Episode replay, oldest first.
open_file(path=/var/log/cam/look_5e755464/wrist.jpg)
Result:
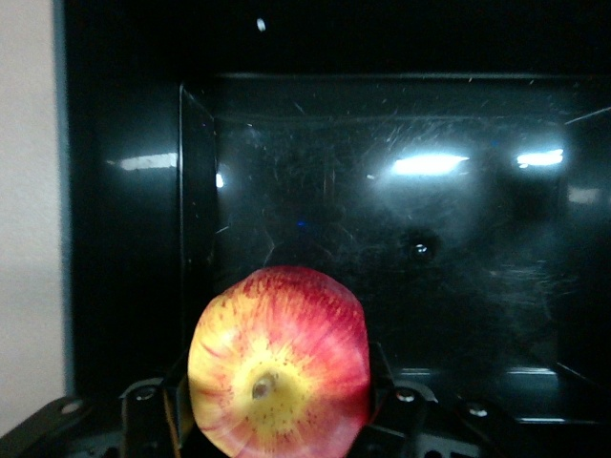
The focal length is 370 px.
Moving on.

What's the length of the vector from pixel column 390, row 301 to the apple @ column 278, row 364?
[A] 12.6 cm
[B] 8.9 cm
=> [A]
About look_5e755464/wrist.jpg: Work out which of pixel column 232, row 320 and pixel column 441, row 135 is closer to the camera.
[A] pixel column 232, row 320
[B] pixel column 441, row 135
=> [A]
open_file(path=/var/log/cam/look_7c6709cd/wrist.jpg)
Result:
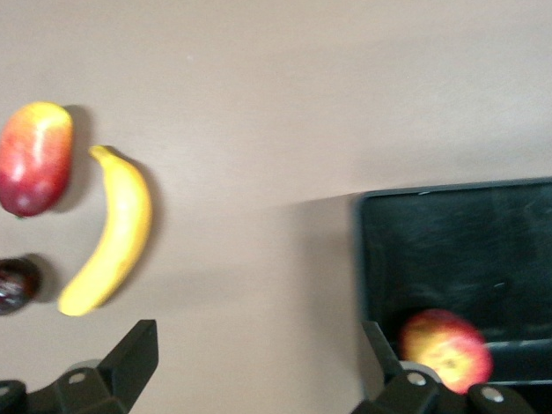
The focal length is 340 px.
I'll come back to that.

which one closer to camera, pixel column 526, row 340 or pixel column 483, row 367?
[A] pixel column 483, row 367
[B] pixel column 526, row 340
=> [A]
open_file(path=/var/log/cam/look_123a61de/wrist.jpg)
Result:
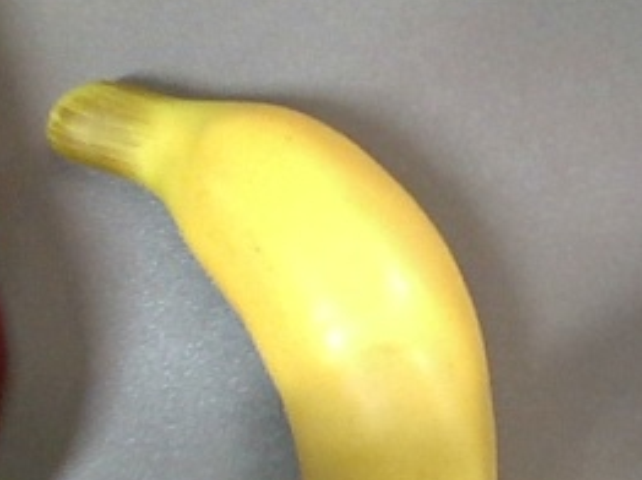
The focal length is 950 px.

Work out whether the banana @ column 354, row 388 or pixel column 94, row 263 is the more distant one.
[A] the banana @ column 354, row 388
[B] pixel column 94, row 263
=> [B]
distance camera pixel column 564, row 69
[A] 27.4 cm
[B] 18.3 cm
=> [B]
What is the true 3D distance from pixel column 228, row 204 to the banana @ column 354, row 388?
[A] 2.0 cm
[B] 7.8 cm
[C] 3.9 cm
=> [C]
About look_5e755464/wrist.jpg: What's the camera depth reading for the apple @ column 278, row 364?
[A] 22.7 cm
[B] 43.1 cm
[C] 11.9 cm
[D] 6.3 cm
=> [C]
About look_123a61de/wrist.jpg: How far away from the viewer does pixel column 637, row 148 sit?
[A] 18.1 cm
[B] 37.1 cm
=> [A]
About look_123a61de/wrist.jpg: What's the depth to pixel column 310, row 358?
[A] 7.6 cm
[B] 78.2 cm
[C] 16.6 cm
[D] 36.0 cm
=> [C]
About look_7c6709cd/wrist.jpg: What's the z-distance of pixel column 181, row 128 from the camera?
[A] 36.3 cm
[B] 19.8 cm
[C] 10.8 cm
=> [A]
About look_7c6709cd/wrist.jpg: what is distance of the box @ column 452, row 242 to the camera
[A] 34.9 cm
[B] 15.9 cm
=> [A]
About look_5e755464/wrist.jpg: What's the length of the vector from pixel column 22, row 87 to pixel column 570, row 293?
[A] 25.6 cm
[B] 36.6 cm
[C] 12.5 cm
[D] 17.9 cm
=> [B]
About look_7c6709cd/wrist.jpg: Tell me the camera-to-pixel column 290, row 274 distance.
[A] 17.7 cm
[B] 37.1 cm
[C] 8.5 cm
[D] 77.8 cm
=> [B]
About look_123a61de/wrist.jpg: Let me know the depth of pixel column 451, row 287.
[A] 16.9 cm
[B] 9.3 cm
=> [A]
